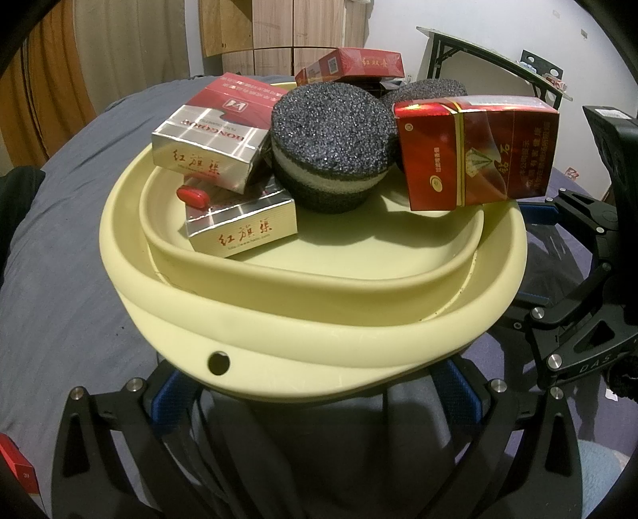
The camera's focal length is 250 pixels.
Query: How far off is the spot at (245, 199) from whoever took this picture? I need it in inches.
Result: About 5 inches
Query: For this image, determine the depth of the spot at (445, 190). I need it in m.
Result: About 0.11 metres
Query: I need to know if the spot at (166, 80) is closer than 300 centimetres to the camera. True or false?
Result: True
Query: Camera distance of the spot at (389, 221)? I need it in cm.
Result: About 14 centimetres
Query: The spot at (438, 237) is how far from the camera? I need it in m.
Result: About 0.13 metres
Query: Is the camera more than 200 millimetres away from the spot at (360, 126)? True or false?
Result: False
